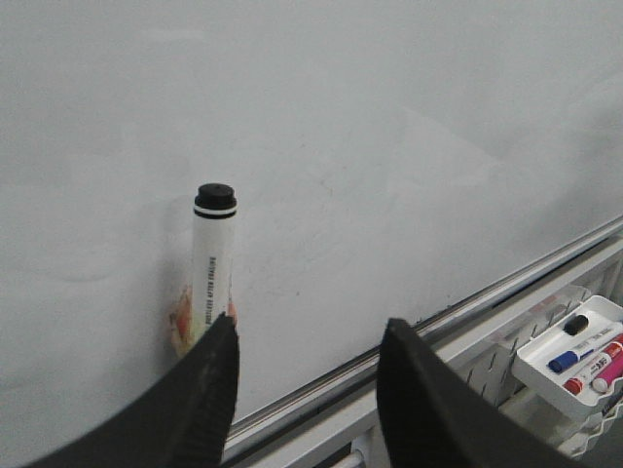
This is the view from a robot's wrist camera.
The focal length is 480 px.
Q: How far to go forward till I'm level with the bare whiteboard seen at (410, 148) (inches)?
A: Around 6.5 in
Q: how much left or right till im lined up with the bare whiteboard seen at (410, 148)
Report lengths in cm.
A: 5.7 cm right
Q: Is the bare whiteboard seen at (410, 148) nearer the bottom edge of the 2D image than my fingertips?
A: No
